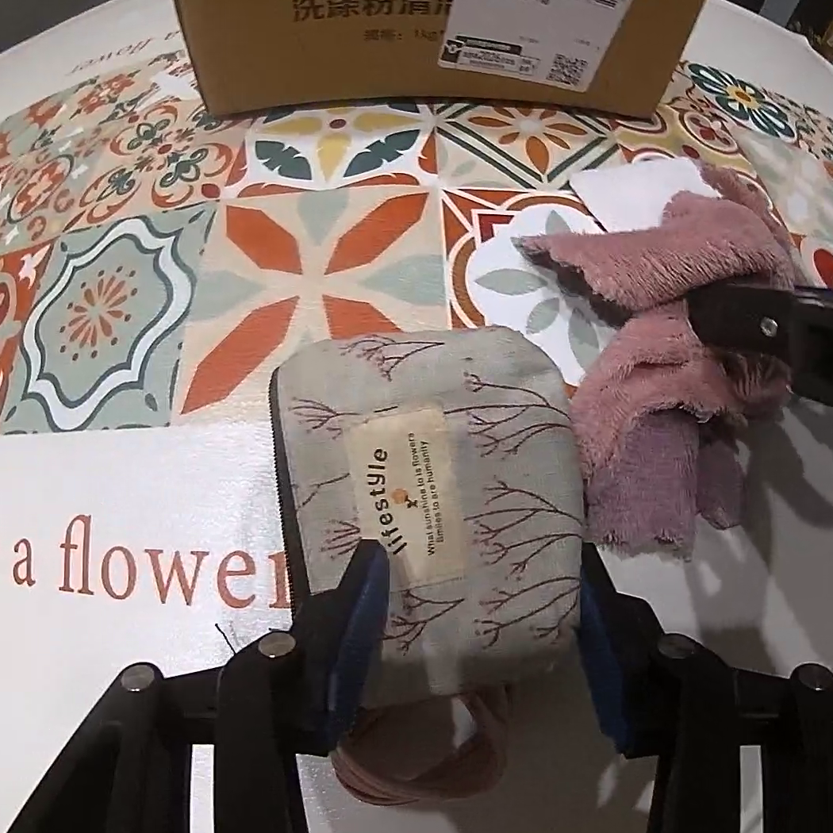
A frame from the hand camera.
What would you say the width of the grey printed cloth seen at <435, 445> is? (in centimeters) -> Maybe 6.9cm.
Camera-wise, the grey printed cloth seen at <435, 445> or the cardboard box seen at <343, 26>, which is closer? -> Going with the grey printed cloth.
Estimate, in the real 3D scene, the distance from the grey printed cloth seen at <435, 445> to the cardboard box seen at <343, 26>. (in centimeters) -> It comes to 18.4cm.
